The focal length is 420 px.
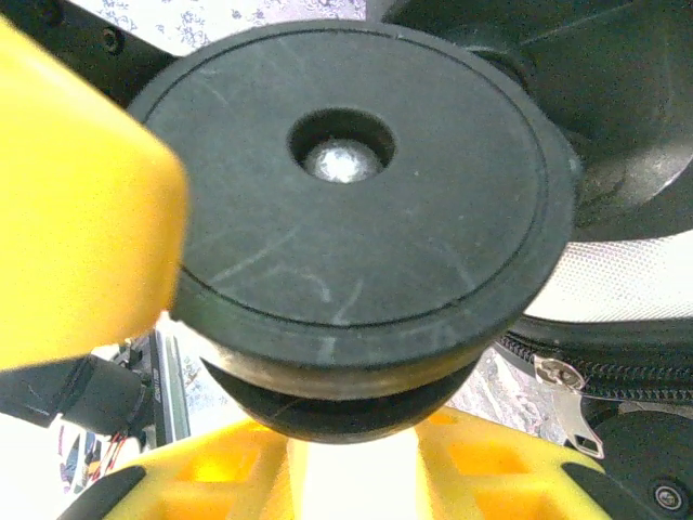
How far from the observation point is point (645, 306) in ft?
0.34

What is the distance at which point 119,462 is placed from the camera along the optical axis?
37.3 centimetres

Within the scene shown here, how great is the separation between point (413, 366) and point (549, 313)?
95 millimetres

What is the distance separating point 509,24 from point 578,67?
16 millimetres

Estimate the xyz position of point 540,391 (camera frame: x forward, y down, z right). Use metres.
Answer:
(0.224, 0.070, 0.103)

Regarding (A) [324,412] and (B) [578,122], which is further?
(B) [578,122]

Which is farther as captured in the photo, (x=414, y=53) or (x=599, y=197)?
(x=599, y=197)

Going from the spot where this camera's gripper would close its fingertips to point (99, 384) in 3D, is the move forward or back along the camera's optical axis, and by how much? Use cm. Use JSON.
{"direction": "forward", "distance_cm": 27.5}

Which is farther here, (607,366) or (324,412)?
(607,366)

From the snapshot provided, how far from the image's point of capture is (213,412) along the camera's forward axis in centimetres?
35.5

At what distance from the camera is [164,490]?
59mm

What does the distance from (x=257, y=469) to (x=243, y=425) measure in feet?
0.05

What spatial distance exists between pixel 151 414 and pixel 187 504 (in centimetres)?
37.7

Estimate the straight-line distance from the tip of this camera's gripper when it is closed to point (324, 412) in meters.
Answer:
0.04

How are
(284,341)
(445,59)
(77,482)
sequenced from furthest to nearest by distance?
(77,482), (445,59), (284,341)

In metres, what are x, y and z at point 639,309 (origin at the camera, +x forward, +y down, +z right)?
(0.104, 0.012, 0.073)

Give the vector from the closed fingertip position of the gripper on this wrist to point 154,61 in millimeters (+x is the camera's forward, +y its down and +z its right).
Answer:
(23, -91, -55)

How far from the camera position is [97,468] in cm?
38.9

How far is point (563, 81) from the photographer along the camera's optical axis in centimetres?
8.6

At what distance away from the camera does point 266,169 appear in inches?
1.98

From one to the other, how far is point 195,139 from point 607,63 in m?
0.08

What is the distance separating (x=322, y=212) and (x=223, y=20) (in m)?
0.61

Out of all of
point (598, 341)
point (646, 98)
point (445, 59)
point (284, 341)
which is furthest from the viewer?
point (598, 341)

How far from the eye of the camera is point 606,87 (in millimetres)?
83

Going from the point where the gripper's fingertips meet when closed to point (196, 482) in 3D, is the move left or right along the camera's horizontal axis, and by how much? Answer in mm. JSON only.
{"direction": "left", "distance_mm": 23}

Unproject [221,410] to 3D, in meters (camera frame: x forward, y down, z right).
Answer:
(0.352, 0.125, -0.106)

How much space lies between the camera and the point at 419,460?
0.226 feet
